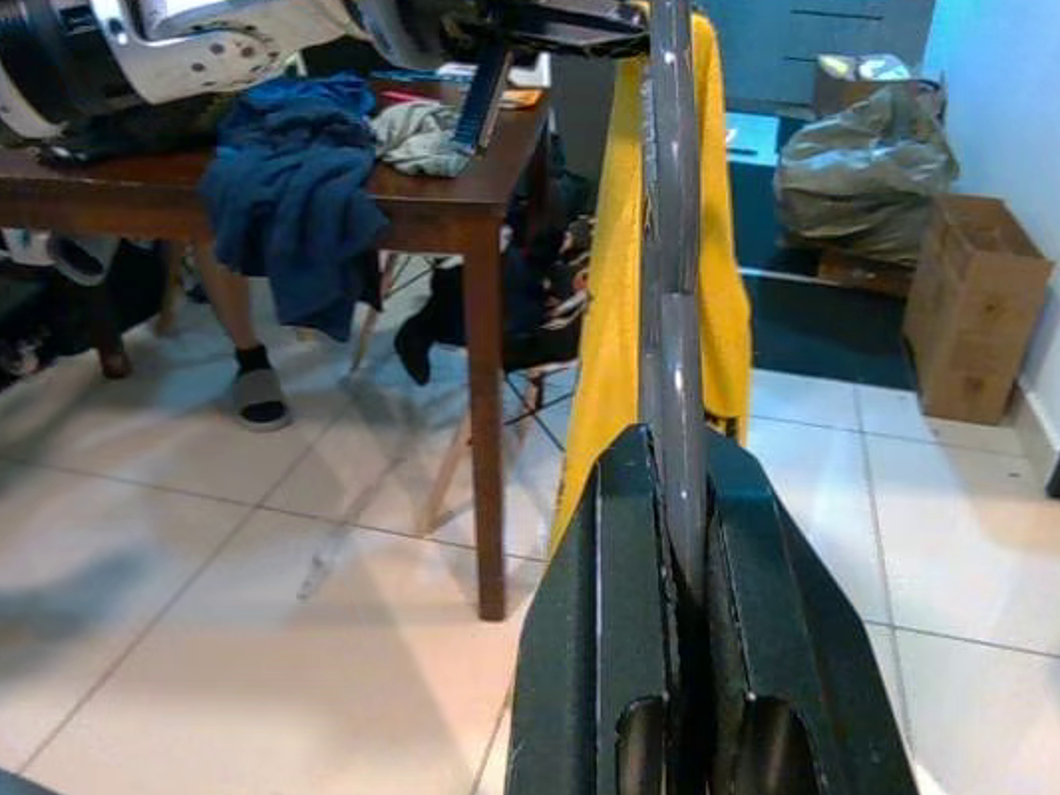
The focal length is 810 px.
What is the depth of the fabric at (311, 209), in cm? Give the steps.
True size: about 18.5 cm
Opposite edges: (212, 219), (374, 204)
Size in pixels = sqrt((374 - 212)^2 + (219 - 204)^2) = 163 px
Depth = focal length * true size / size in pixels = 810 * 18.5 / 163 = 91.9 cm
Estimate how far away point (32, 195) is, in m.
0.959
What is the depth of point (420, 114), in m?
1.068
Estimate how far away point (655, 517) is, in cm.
8.0
